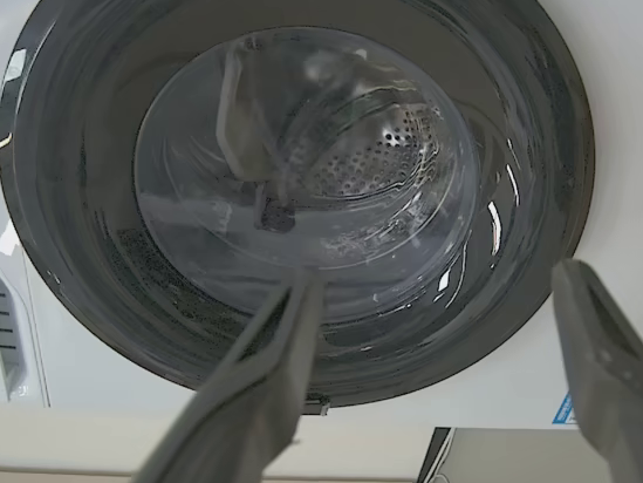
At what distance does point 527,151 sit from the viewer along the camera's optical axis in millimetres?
464

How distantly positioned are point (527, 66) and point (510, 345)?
327 millimetres

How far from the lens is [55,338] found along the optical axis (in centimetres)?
63.3

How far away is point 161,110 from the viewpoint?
1.618 feet

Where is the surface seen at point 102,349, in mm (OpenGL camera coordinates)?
(-216, -108, -637)

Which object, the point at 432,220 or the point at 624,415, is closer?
the point at 624,415

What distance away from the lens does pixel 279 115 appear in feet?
1.687

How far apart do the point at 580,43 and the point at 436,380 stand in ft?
1.228

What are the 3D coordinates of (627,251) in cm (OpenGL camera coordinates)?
(30.9, -1.4, -54.4)

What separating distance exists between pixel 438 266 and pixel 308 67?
231mm

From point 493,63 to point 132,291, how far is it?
379 millimetres

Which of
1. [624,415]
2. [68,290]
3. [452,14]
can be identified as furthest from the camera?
[68,290]

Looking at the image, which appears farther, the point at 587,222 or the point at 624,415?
the point at 587,222

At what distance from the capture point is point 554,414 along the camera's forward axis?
69.1 cm

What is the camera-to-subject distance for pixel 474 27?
40.4 cm

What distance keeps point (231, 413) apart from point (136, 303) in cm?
51.5

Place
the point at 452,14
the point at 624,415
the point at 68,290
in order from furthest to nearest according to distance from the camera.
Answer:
the point at 68,290 > the point at 452,14 > the point at 624,415

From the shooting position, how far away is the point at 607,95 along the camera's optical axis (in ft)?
1.464

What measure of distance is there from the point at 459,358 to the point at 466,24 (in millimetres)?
350

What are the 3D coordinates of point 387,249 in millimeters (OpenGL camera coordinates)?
(67, -9, -588)

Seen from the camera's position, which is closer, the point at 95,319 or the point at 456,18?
the point at 456,18

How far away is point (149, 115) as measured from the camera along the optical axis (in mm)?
492

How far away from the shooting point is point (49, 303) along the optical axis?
605mm
